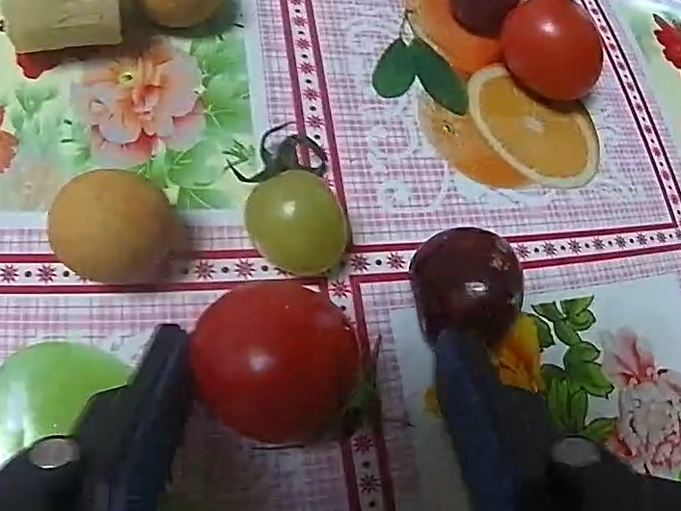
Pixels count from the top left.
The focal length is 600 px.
Of the dark red plum or the red tomato at (x=276, y=360), which one would someone be wrong to call the one on the right in this photo?
The red tomato.
Dragging the tan round fruit at (x=112, y=225) to the right in the image: toward the centre or away from the centre?
Toward the centre.
If the wrist camera rolled 180 degrees about its lens axis, on which side of the red tomato at (x=276, y=360) would the dark red plum appear, left or right?
Left.
If this photo were cut into a left photo and a right photo, which one, right or left, would the tan round fruit at (x=112, y=225) mostly be missing from?
Right.
